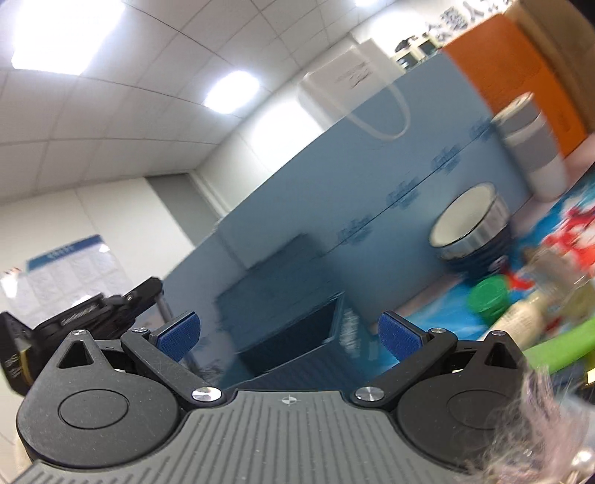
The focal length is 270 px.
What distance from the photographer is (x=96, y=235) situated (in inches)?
89.42

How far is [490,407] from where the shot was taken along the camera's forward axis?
42 millimetres

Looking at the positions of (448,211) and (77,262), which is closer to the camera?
(448,211)

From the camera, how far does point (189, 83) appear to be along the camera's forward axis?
7.745 feet

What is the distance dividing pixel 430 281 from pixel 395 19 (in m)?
4.50

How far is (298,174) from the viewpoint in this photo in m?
0.39

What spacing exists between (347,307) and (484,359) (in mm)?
281

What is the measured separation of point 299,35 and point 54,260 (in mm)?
3567

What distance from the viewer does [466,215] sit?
302 millimetres

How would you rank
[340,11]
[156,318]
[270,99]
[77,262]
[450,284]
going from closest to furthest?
[450,284] < [156,318] < [77,262] < [340,11] < [270,99]

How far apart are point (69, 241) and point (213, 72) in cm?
220.8

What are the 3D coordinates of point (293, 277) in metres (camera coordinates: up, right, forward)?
(-0.043, 0.010, 0.396)

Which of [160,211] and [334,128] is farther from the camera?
[160,211]

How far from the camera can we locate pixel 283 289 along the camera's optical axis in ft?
1.32

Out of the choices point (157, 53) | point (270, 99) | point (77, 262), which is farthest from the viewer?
point (270, 99)

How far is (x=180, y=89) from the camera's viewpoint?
7.646ft

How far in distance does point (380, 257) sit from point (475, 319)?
17.2 cm

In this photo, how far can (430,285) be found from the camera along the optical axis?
38.6 centimetres

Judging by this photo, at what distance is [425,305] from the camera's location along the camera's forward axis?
35.3cm

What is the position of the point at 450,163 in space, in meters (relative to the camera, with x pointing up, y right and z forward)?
(0.123, 0.239, 0.342)

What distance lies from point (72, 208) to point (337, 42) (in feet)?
13.51

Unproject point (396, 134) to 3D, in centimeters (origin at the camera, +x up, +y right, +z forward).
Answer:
(16.1, 15.6, 35.0)

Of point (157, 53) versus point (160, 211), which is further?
point (160, 211)
